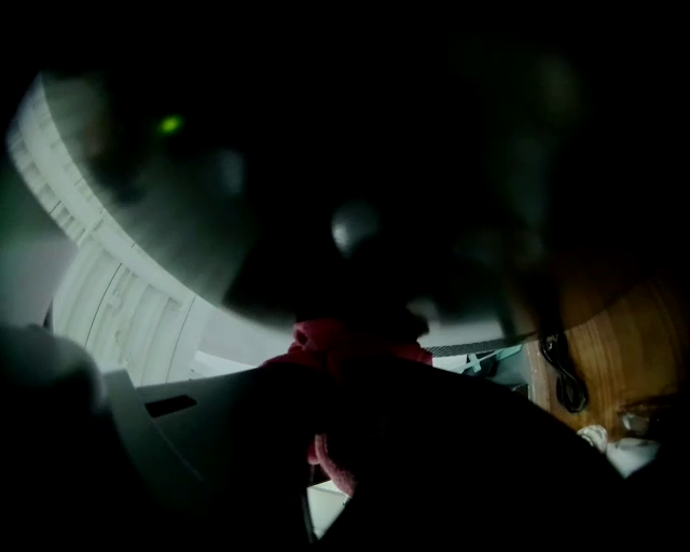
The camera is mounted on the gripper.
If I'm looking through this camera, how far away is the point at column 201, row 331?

119.4 cm

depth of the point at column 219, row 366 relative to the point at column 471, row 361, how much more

14.2 cm

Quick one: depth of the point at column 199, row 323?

118.6 cm

